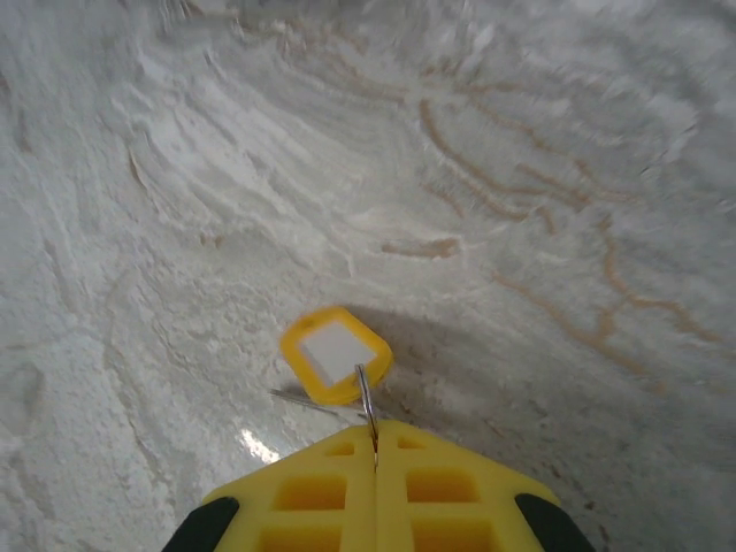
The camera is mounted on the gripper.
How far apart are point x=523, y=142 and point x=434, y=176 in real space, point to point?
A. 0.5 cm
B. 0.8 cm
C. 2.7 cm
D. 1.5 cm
C.
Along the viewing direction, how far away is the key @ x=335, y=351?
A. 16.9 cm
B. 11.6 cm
B.
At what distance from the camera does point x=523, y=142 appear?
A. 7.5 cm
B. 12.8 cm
B.
